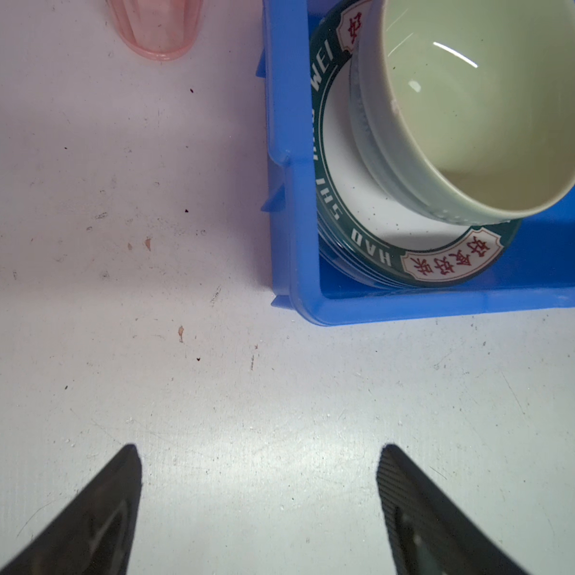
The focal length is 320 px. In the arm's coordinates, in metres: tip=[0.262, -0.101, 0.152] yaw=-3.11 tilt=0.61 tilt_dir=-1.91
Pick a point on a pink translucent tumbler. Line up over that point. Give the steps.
Pink translucent tumbler: pixel (154, 42)
Spot straight below the gripper: (208, 378)
Error right in the image ≈ -0.041 m
Error up in the image ≈ 0.214 m
Image right, in the arm's axes = (cos(yaw), sin(yaw)) = (cos(-3.11), sin(-3.11)) = (-1.000, -0.032)
Image up, in the arm's axes = (-sin(yaw), cos(yaw)) = (0.032, -1.000)
Move = error right * image right + error up * image up = -0.041 * (-1.000, -0.032) + 0.214 * (0.032, -1.000) = (0.048, -0.213) m
New position = tip + move = (0.262, -0.101) + (0.048, -0.213) = (0.310, -0.314) m
Length of the move = sqrt(0.048^2 + (-0.213)^2) = 0.218 m
Lined up before moving (within 0.02 m)? 0.218 >= 0.02, so no
